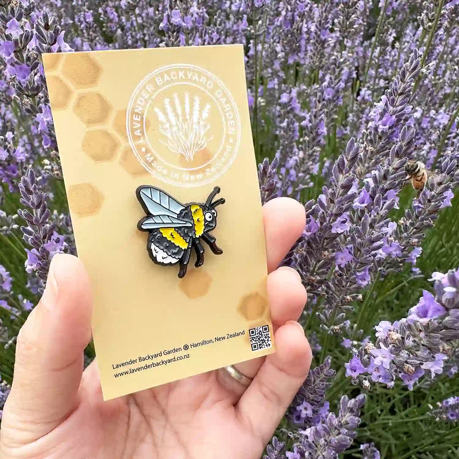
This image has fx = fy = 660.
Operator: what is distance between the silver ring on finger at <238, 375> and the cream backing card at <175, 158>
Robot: 0.072 m.
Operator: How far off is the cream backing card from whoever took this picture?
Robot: 0.176 m.
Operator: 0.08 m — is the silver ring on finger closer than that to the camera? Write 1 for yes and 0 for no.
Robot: 0
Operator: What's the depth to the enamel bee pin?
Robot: 0.172 m.
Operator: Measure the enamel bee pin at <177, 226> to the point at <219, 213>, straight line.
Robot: 0.015 m.
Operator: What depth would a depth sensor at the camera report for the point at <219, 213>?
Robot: 0.182 m.
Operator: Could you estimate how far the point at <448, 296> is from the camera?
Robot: 0.144 m.
